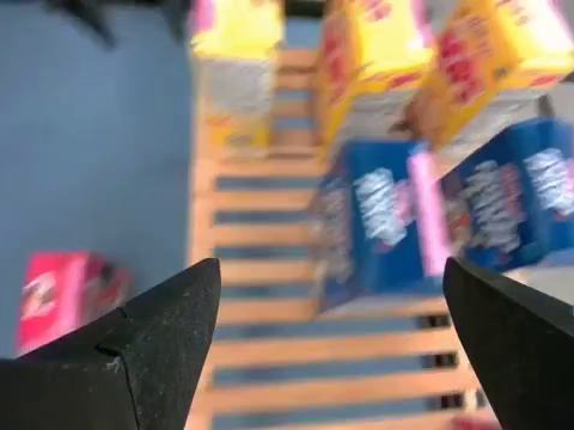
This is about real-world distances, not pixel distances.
Distance of the point at [141, 398] relative to the point at [511, 29]? A rough figure will do. 26 cm
Distance of the point at [145, 393] relative to the point at [262, 60]? A rough figure will do. 17 cm
Distance of the point at [447, 222] relative to the point at [31, 122]? A rough figure will do. 48 cm
Tell me how far into the scene the point at [262, 60] sits, measured from the camera. A rough figure will do. 19 cm
Say the depth of the point at [179, 206]. A rough figure will do. 46 cm
Identify whichever of the point at [145, 393] and the point at [31, 122] lies farther from the camera. The point at [31, 122]
